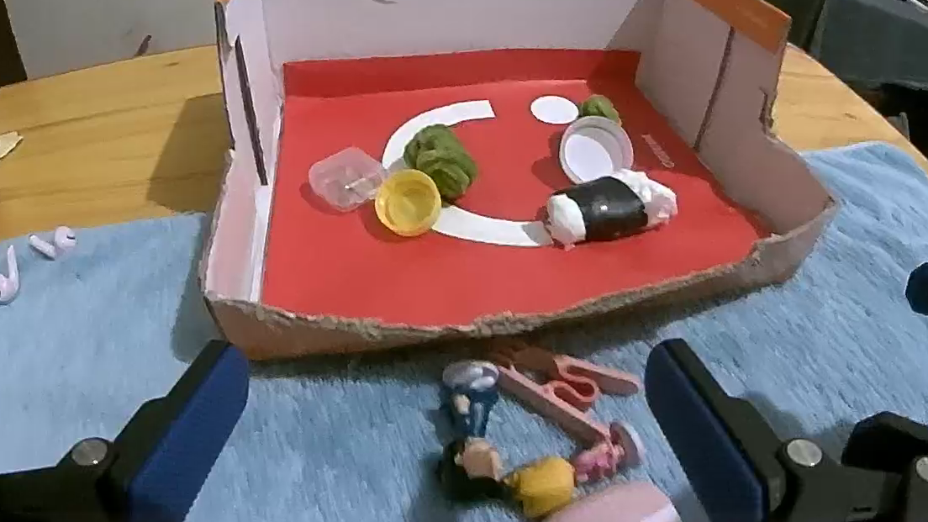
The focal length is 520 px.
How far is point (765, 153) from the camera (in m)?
0.249
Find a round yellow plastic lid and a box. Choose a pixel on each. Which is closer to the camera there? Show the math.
Round yellow plastic lid: at (409, 199), depth ~ 24.8 cm
Box: at (344, 44), depth ~ 32.2 cm
Comparison: 24.8 < 32.2
Answer: round yellow plastic lid
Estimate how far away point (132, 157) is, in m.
0.302
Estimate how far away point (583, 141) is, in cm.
28.4
